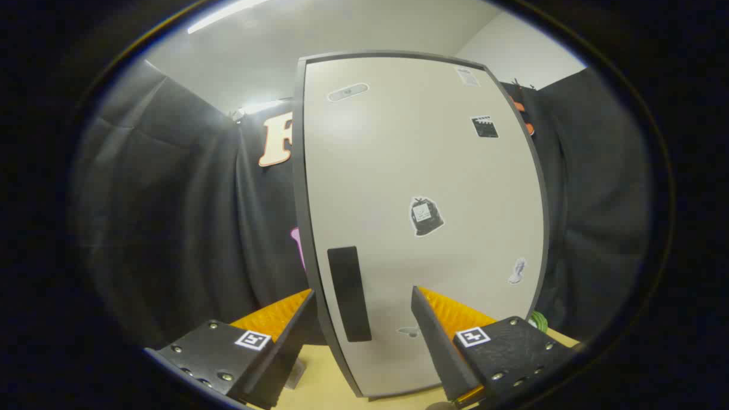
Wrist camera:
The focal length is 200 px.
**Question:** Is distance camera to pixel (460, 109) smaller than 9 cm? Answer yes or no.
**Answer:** No.

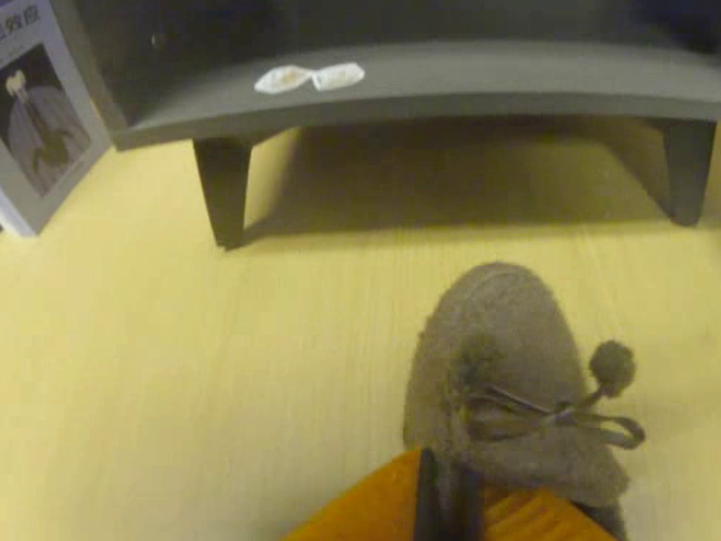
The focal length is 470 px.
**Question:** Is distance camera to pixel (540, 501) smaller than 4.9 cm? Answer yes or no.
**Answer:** No.

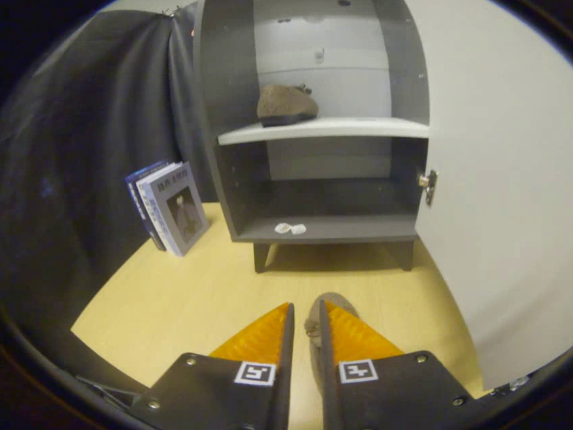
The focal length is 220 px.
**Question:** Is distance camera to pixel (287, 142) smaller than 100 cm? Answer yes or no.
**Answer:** Yes.

